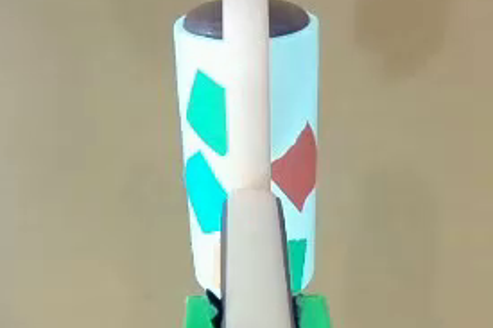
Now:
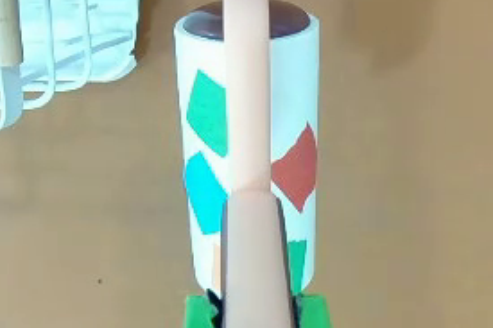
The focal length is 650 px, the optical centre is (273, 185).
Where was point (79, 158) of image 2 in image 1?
[130, 172]
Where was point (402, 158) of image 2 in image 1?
[459, 187]
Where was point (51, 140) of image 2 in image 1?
[101, 152]
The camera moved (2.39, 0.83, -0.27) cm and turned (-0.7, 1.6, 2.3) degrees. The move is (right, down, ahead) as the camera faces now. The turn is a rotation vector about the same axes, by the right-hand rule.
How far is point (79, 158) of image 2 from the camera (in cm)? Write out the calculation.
Match in image 1: (130, 172)
Lens distortion: too large to triangulate
Depth by eye ≈ 43.7 cm
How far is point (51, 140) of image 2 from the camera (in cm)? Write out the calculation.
Match in image 1: (101, 152)
Lens distortion: too large to triangulate
Depth by eye ≈ 43.6 cm
